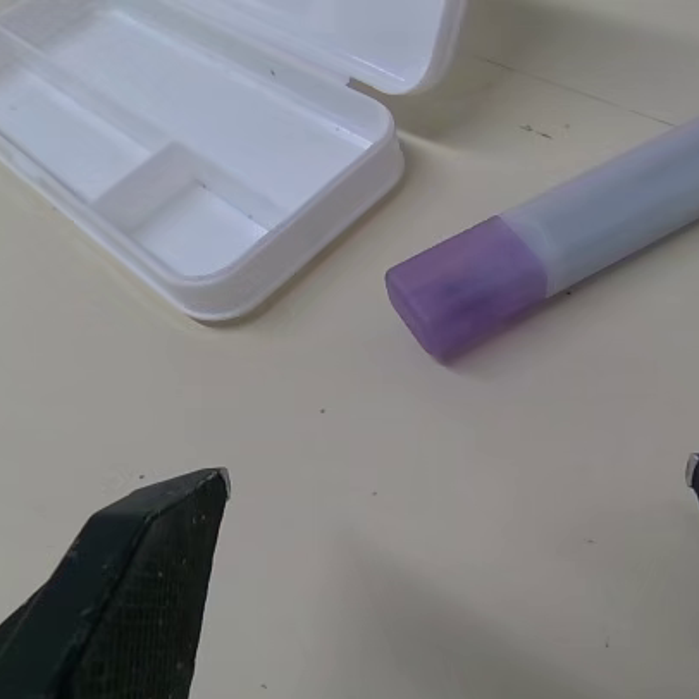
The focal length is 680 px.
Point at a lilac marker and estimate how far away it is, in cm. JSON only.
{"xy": [476, 283], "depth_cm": 16.2}
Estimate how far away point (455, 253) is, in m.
0.17
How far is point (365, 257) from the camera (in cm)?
19.4
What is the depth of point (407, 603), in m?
0.13
